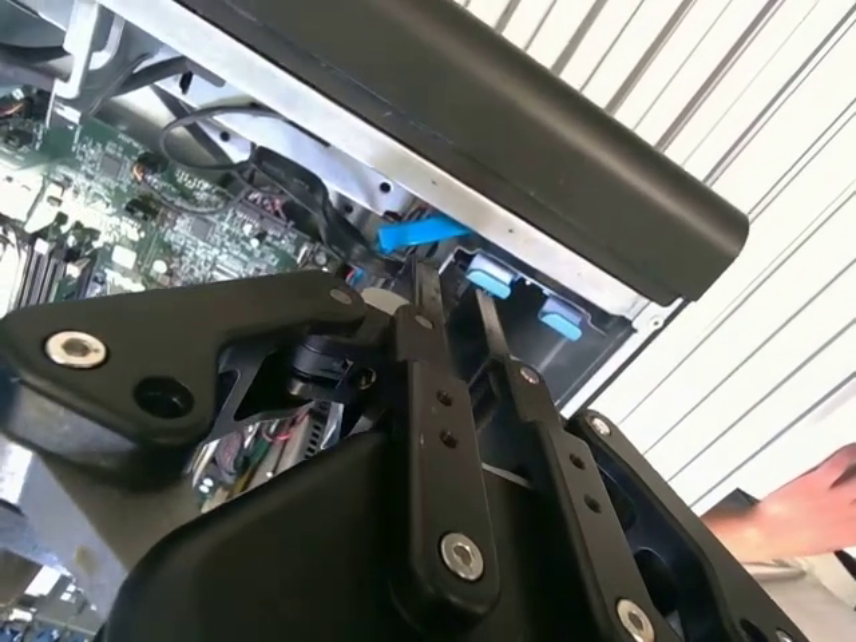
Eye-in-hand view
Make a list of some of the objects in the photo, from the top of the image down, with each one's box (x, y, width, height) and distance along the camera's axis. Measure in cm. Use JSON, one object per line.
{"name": "black cable", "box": [159, 106, 129, 65], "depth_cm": 21.4}
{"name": "green circuit board", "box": [0, 119, 337, 182], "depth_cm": 31.6}
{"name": "black cable", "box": [139, 167, 108, 50], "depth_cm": 31.8}
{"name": "blue plastic tab", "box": [377, 213, 94, 41], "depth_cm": 17.3}
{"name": "light blue plastic latch", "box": [467, 254, 49, 46], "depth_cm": 18.2}
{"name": "blue plastic tab", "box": [467, 272, 44, 28], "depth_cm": 18.6}
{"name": "light blue plastic latch", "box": [539, 298, 44, 43], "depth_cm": 18.9}

